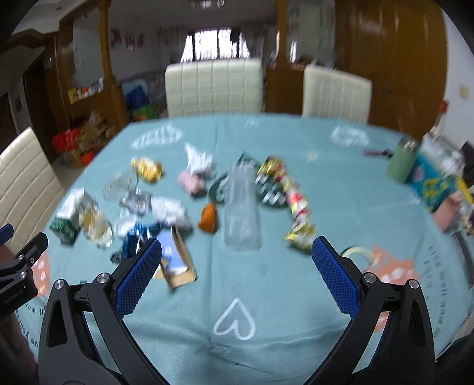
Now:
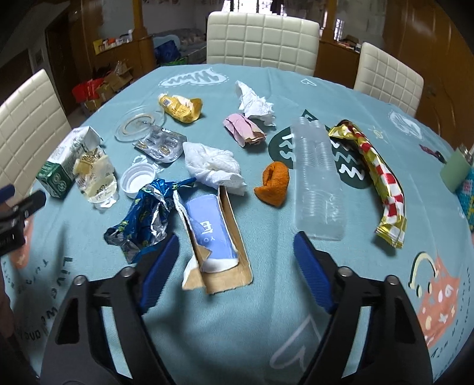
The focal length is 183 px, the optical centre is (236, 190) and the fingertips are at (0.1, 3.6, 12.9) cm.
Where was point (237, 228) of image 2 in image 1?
[185, 248]
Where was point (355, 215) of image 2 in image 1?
[272, 229]
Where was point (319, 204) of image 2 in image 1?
[235, 228]
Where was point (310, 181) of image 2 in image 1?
[231, 213]
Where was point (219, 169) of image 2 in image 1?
[172, 214]
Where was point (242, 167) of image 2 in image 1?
[189, 210]
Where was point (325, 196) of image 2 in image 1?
[240, 222]
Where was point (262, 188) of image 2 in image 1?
[199, 222]
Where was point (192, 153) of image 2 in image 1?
[155, 205]
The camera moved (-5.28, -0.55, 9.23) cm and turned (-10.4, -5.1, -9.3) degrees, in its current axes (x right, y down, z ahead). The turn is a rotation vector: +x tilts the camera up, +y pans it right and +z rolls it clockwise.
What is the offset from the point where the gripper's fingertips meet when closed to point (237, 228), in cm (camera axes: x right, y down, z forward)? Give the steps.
In image 1: (185, 248)
Lens distortion: too large to triangulate
Depth ≈ 13.7 cm
Right of the camera = (x - centre x) * depth / focal length = (237 - 236) * 13.7 / 183 = 0.1 cm
Down from the camera = (y - centre y) * depth / focal length = (228 - 190) * 13.7 / 183 = 2.8 cm
Offset = (right, down, depth) - fingertips = (0.1, 2.8, 13.7) - (0.1, 3.6, 12.9) = (0.0, -0.8, 0.8) cm
Would the fingertips close on that exact spot? maybe
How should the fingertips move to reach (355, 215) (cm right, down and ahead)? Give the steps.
In image 1: (272, 229)
Lens distortion: too large to triangulate
Depth ≈ 15.6 cm
Right of the camera ≈ 12.1 cm
Down from the camera ≈ 2.5 cm
Offset = (right, down, depth) - fingertips = (12.1, 2.5, 15.6) - (0.1, 3.6, 12.9) = (12.0, -1.1, 2.7) cm
Would the fingertips close on that exact spot? no
